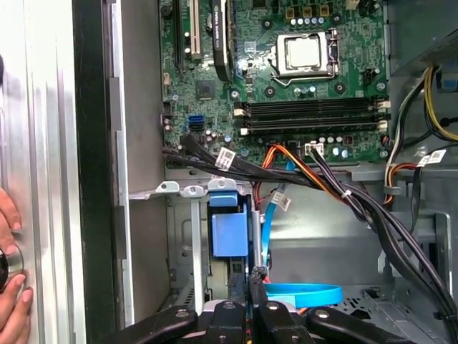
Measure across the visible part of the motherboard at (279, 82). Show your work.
Real span ≈ 24.3 cm
Edges: (162, 82), (386, 82)
Span in the image = 386 - 162 = 224 px
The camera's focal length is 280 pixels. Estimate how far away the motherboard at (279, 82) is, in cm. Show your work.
Distance = focal length * real span / span in the image = 280 * 24.3 / 224 = 30.4 cm
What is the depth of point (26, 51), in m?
0.348
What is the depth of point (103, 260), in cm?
16.1
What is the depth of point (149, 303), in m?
0.249
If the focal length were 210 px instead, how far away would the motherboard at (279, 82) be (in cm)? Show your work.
Distance = focal length * real span / span in the image = 210 * 24.3 / 224 = 22.8 cm
